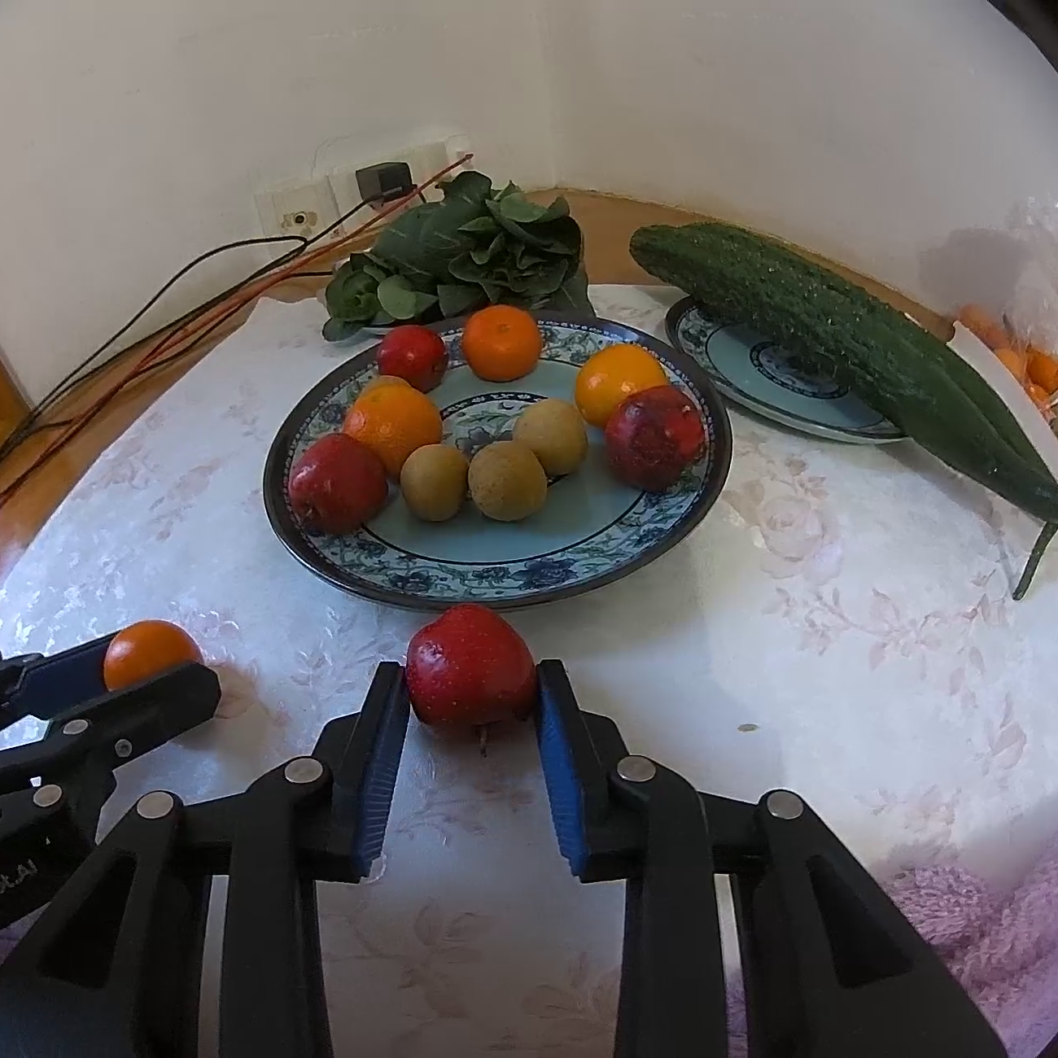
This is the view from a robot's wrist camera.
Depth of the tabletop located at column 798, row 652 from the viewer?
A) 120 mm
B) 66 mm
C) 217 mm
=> A
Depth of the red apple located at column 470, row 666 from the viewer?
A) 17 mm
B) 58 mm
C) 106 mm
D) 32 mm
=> C
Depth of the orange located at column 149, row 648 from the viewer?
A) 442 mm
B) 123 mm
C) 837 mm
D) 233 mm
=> B
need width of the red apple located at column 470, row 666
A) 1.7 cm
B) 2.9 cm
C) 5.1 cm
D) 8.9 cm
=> B
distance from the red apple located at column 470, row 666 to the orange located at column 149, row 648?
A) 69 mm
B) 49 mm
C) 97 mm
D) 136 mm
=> C
